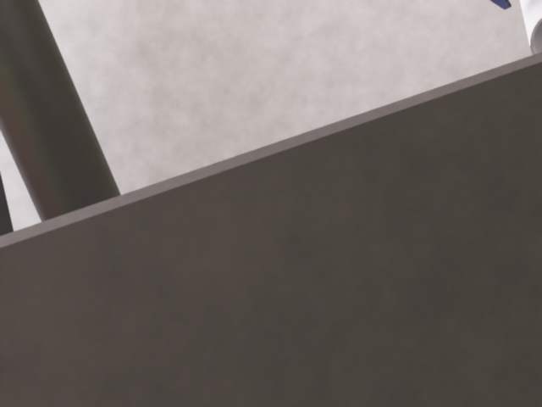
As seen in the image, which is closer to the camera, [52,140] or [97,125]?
[52,140]

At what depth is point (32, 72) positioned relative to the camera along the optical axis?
1.385 metres

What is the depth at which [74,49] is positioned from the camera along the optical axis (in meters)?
4.030

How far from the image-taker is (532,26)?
1662 mm

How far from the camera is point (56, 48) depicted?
140.5cm

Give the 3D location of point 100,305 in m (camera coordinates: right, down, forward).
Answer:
(-0.092, 0.055, 0.914)

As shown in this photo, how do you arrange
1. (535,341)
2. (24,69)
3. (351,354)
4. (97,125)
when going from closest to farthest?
(351,354) < (535,341) < (24,69) < (97,125)

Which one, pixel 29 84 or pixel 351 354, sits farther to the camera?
pixel 29 84

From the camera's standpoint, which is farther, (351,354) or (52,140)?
(52,140)

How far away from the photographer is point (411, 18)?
4296 mm

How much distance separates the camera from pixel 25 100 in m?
1.390

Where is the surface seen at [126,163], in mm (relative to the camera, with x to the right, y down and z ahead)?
(-351, -98, 4133)

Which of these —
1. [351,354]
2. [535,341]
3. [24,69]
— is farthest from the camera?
[24,69]

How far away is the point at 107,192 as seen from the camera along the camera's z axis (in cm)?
144.0

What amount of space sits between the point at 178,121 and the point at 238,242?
3210 millimetres

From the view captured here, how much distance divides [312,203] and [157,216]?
0.104m

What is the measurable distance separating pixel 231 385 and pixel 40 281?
0.460 feet

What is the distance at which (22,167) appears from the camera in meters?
1.425

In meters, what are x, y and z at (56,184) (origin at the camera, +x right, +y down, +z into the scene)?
(-0.179, -0.016, 1.419)

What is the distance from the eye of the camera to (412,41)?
14.142ft

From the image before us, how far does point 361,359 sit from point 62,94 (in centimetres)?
48.2

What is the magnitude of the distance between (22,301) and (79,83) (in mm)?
3199

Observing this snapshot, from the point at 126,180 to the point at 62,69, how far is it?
274.1 centimetres
